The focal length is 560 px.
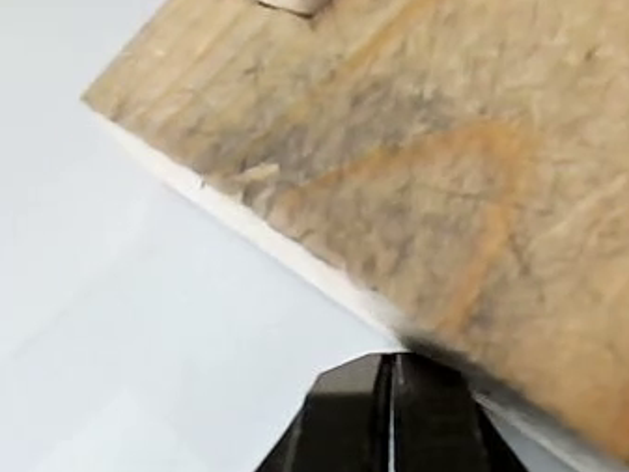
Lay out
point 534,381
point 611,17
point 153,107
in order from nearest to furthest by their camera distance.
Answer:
point 534,381 < point 611,17 < point 153,107

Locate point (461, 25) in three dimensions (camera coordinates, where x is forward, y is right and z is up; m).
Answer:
(0.096, 0.024, 0.034)

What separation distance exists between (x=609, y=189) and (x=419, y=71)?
0.037 m

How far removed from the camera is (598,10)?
0.283 ft

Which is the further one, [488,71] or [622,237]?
[488,71]

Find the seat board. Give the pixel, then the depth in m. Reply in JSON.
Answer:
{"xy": [577, 161], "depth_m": 0.076}

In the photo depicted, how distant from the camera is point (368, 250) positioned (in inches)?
3.25

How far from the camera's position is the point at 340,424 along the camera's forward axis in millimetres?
71

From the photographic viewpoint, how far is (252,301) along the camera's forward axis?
0.109 metres

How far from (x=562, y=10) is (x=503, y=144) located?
0.024 m

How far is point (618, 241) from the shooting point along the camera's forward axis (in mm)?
68

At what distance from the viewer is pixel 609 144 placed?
7.5cm

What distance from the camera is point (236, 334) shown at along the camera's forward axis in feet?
0.352

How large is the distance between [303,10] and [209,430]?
3.03 inches

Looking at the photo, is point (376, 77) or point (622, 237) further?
point (376, 77)

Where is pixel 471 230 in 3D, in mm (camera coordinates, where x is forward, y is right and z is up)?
(77, 22, 1)

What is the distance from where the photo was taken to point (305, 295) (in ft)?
0.340

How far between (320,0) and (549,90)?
1.80 inches
